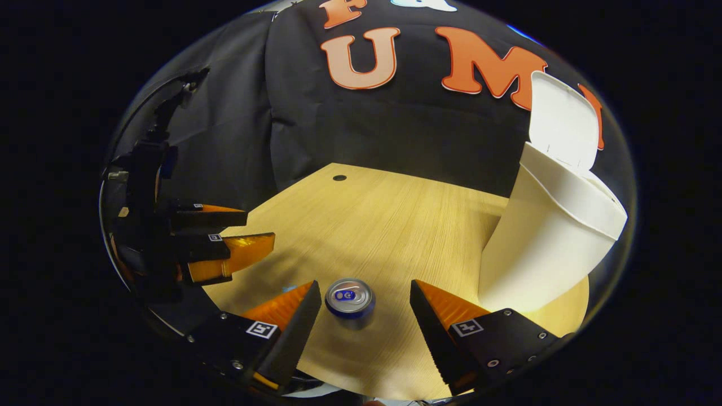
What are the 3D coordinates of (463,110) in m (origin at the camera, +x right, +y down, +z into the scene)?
(0.299, -0.326, 0.394)

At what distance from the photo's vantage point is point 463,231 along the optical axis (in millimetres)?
396

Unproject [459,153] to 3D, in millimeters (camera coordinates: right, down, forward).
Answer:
(322, -205, 508)

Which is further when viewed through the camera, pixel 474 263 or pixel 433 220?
pixel 433 220

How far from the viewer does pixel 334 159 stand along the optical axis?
82.7 cm

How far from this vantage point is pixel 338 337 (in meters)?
0.21

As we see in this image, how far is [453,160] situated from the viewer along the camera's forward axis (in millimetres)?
541

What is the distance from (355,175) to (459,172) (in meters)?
0.40

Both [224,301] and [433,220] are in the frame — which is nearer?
[224,301]

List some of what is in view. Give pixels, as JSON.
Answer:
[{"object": "pop can", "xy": [350, 297]}]

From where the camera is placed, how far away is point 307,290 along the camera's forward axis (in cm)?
12.9

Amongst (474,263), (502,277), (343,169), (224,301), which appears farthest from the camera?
(343,169)

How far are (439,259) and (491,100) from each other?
1.664 ft

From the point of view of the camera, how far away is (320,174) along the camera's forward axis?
0.71m

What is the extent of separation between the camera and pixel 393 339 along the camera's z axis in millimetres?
203

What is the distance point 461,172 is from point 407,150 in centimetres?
21.2

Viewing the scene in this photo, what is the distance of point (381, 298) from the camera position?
0.898ft

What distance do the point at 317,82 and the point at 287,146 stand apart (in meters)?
0.35
